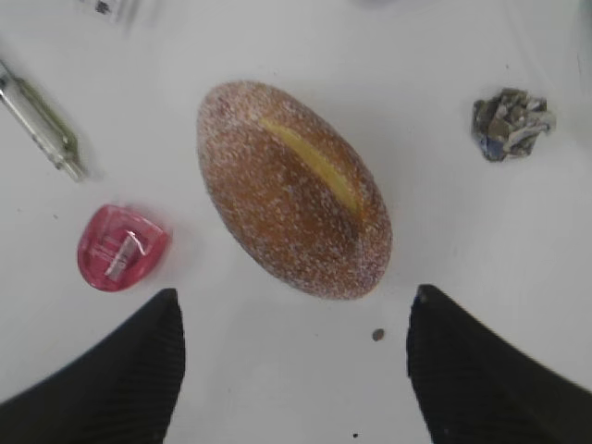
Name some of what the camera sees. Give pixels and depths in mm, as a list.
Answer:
- bread (291, 190): 172 mm
- pink sharpener (120, 248): 224 mm

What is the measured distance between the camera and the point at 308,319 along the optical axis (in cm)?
24.2

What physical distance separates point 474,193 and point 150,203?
0.17 meters

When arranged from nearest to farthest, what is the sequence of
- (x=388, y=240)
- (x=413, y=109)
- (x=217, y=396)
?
(x=388, y=240) < (x=413, y=109) < (x=217, y=396)

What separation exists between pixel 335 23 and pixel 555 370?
0.21m

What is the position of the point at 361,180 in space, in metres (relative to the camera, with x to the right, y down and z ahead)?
(0.025, -0.009, 0.179)

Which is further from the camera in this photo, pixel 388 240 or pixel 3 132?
pixel 3 132

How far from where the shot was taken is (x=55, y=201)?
0.788ft

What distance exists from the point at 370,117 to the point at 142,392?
0.17 metres

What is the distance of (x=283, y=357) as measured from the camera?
244mm

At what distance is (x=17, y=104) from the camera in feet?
0.74

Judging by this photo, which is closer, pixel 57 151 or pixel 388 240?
pixel 388 240

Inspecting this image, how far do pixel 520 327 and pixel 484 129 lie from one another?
105 millimetres

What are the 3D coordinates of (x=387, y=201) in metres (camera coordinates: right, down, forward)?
(0.046, -0.002, 0.233)

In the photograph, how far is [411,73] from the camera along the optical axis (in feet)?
0.74

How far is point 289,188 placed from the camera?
0.17m

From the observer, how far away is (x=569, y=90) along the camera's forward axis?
0.22 meters

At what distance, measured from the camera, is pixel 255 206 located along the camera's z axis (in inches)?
6.81
